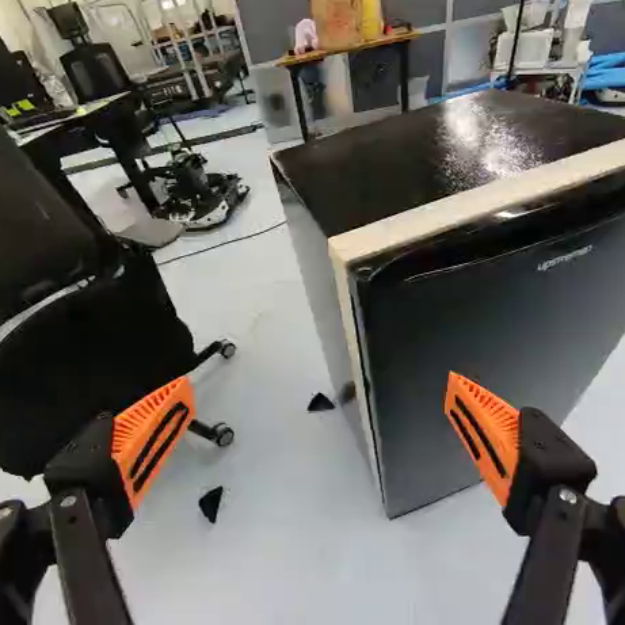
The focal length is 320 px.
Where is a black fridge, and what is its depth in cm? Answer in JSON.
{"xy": [488, 235], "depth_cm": 30.7}
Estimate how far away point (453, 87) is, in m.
2.817
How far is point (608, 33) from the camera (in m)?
2.511
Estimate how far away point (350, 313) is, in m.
0.361
